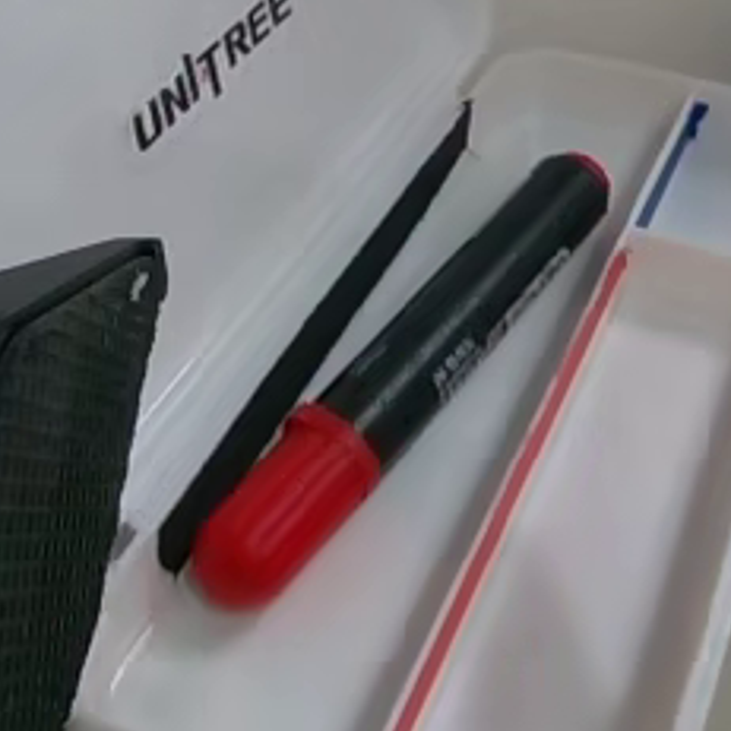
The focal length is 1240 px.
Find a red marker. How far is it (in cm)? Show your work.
Location: (340, 441)
Endpoints: (365, 348), (438, 410)
Size in pixels = √((438 - 365)² + (410 - 348)²) = 96 px
Actual size ≈ 1.4 cm
Depth = focal length × actual size / size in pixels = 1240 × 1.4 / 96 = 18.1 cm
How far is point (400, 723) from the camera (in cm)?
14.8
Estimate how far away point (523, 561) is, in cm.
17.3
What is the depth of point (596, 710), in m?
0.15
